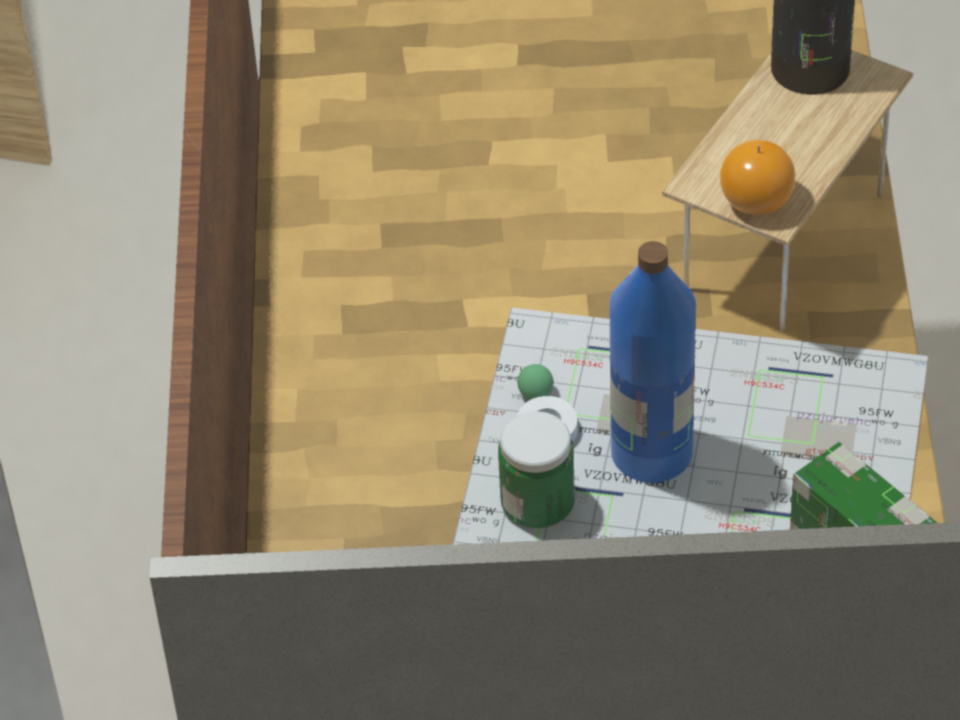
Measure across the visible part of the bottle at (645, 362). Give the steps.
True size ≈ 8.6 cm
Edges: (610, 362), (694, 362)
Apparent size = 694 - 610 = 84 px
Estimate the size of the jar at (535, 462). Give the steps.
True size ≈ 12.3 cm
Edges: (534, 412), (538, 527)
Apparent size = √((538 - 534)² + (527 - 412)²) = 115 px
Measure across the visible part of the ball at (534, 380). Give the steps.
True size ≈ 3.9 cm
Edges: (517, 385), (552, 376)
Apparent size = √((552 - 517)² + (385 - 376)²) = 36 px
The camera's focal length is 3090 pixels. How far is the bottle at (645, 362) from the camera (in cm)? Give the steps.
Distance from the camera = focal length × true size / apparent size = 3090 × 8.6 / 84 = 316.4 cm
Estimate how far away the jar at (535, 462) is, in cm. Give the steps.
Distance from the camera = focal length × true size / apparent size = 3090 × 12.3 / 115 = 330.5 cm
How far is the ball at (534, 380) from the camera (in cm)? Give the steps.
Distance from the camera = focal length × true size / apparent size = 3090 × 3.9 / 36 = 334.8 cm
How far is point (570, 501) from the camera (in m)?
3.237
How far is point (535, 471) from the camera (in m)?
3.172
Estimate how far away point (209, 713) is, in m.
2.637
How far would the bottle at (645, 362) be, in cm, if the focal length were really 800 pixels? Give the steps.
Distance from the camera = focal length × true size / apparent size = 800 × 8.6 / 84 = 81.9 cm
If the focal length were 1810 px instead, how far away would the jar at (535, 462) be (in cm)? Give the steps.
Distance from the camera = focal length × true size / apparent size = 1810 × 12.3 / 115 = 193.6 cm
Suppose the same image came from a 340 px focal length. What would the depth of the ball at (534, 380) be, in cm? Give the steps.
Distance from the camera = focal length × true size / apparent size = 340 × 3.9 / 36 = 36.8 cm
